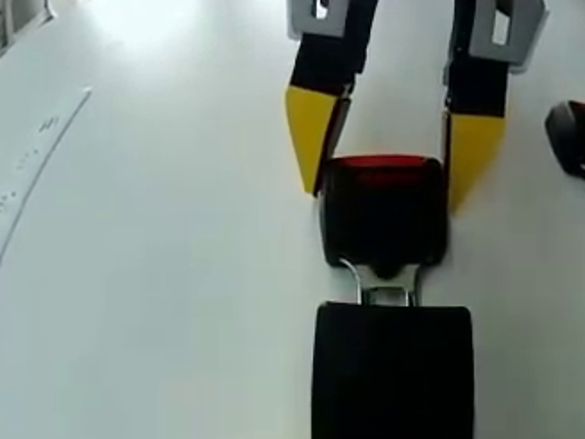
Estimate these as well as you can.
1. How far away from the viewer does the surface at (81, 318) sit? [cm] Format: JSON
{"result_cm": 16.4}
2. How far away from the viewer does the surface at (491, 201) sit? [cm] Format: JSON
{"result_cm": 15.8}
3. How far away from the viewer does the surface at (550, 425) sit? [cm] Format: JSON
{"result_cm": 9.9}
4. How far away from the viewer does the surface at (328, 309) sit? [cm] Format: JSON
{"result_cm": 11.6}
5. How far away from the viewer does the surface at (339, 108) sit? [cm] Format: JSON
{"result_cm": 14.5}
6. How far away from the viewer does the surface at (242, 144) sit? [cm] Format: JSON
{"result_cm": 20.6}
